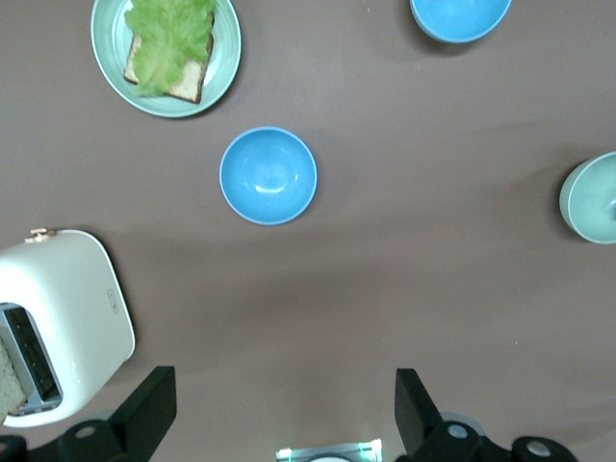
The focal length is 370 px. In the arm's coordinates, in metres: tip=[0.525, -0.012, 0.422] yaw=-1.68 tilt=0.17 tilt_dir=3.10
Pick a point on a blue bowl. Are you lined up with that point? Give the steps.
Blue bowl: pixel (269, 176)
Going straight down, the gripper lands at: (300, 211)
Gap right in the image ~ -0.046 m
Gap up in the image ~ 0.047 m
Image right, in the arm's axes = (cos(yaw), sin(yaw)) = (cos(-1.68), sin(-1.68)) = (-0.109, -0.994)
Image up, in the arm's axes = (-sin(yaw), cos(yaw)) = (0.994, -0.109)
Move = gap right * image right + gap up * image up = -0.046 * (-0.109, -0.994) + 0.047 * (0.994, -0.109) = (0.052, 0.041) m
Goal = tip + move = (0.525, -0.012) + (0.052, 0.041) = (0.577, 0.029) m
Distance to move = sqrt(0.052**2 + 0.041**2) = 0.066 m
Lined up (within 0.02 m)? 0.066 >= 0.02, so no
